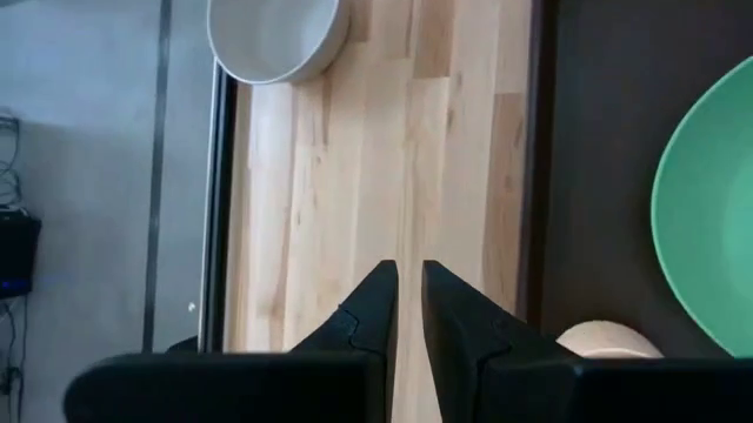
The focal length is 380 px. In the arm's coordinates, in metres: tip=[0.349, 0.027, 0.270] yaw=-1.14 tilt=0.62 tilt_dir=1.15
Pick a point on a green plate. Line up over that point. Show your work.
Green plate: at (701, 200)
Spot straight below the gripper: (514, 262)
Gap right in the picture ≈ 0.140 m
Gap up in the picture ≈ 0.048 m
Picture right, in the arm's axes = (cos(yaw), sin(yaw)) = (cos(-1.14), sin(-1.14)) = (0.418, -0.909)
Picture up, in the arm's axes = (-sin(yaw), cos(yaw)) = (0.909, 0.418)
Move = gap right × picture right + gap up × picture up = 0.140 × (0.418, -0.909) + 0.048 × (0.909, 0.418) = (0.102, -0.107) m
Goal = tip + move = (0.349, 0.027) + (0.102, -0.107) = (0.451, -0.080) m
Length of the move = √(0.102² + (-0.107)²) = 0.148 m
Lined up before the move (within 0.02 m)? 0.148 ≥ 0.02, so no
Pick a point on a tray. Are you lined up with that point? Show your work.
Tray: at (631, 56)
Spot straight below the gripper: (514, 262)
Gap right in the picture ≈ 0.102 m
Gap up in the picture ≈ 0.173 m
Picture right, in the arm's axes = (cos(yaw), sin(yaw)) = (cos(-1.14), sin(-1.14)) = (0.418, -0.909)
Picture up, in the arm's axes = (-sin(yaw), cos(yaw)) = (0.909, 0.418)
Move = gap right × picture right + gap up × picture up = 0.102 × (0.418, -0.909) + 0.173 × (0.909, 0.418) = (0.200, -0.020) m
Goal = tip + move = (0.349, 0.027) + (0.200, -0.020) = (0.549, 0.007) m
Length of the move = √(0.200² + (-0.020)²) = 0.201 m
Lined up (within 0.02 m)? 0.201 ≥ 0.02, so no
